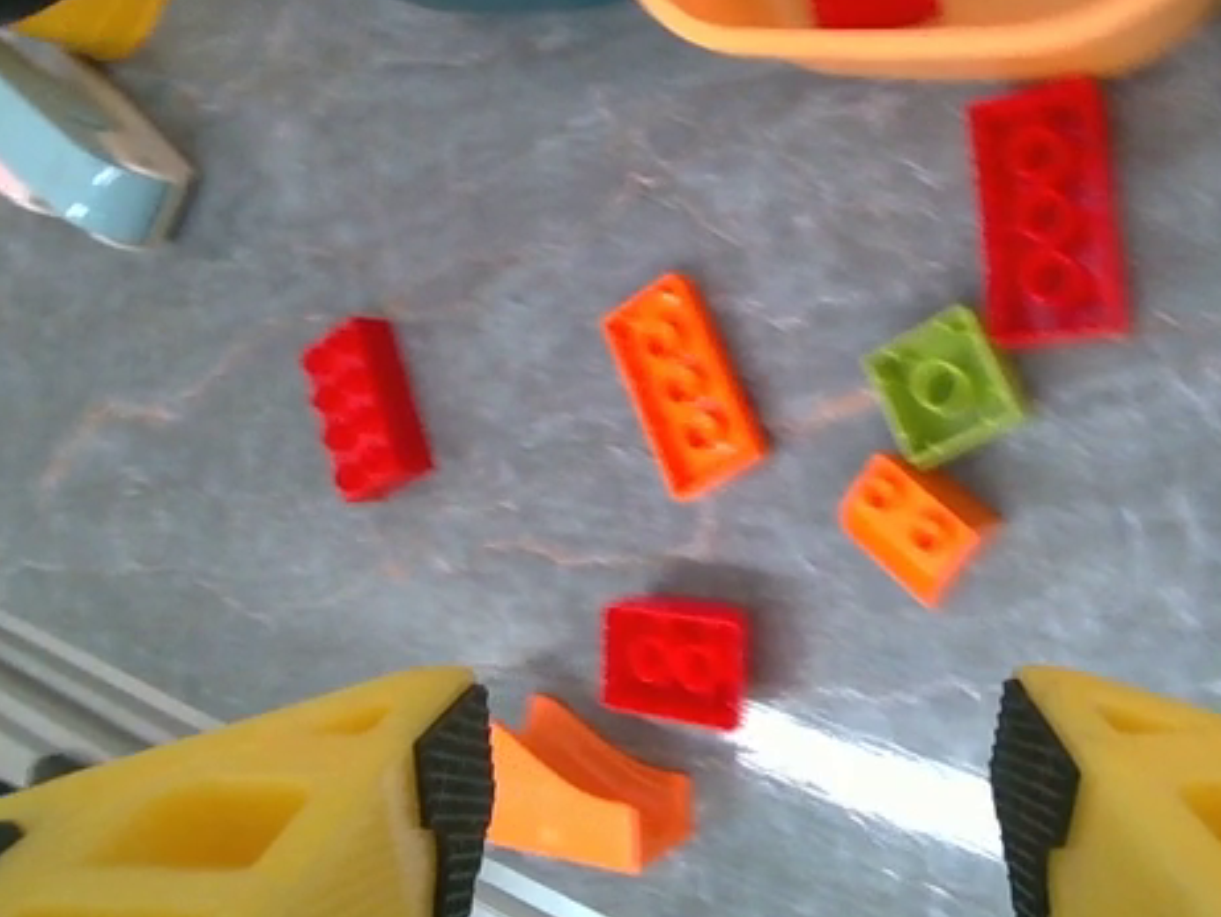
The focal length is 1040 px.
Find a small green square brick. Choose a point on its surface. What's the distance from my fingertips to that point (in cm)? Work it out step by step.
Where the fingertips would meet: at (741, 712), depth ≈ 9.3 cm
Small green square brick: at (944, 384), depth ≈ 27.1 cm
Ahead = object depth - fingertip depth = 27.1 - 9.3 = 17.8 cm
Right of the fingertips ≈ 5.4 cm
Down from the fingertips ≈ -1.9 cm
Straight-line distance = √(ahead² + right² + down²) = √(17.8² + 5.4² + (-1.9)²) = 18.7 cm
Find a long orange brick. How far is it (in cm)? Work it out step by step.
Pixel: (685, 384)
Edges: (638, 292), (726, 479)
Span in pixels = √((726 - 638)² + (479 - 292)²) = 207 px
Actual span ≈ 6.6 cm
Depth = focal length × actual span / span in pixels = 1040 × 6.6 / 207 = 33.2 cm
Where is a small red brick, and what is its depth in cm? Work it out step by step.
Pixel: (675, 659)
Edges: (673, 724), (678, 597)
Span in pixels = √((678 - 673)² + (724 - 597)²) = 127 px
Actual span ≈ 3.6 cm
Depth = focal length × actual span / span in pixels = 1040 × 3.6 / 127 = 29.5 cm
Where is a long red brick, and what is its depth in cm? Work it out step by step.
Pixel: (1047, 207)
Edges: (1038, 84), (1060, 342)
Span in pixels = √((1060 - 1038)² + (342 - 84)²) = 259 px
Actual span ≈ 6.5 cm
Depth = focal length × actual span / span in pixels = 1040 × 6.5 / 259 = 26.1 cm
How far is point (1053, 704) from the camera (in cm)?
8.1
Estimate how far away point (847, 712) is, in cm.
29.8
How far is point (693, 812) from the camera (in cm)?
32.1
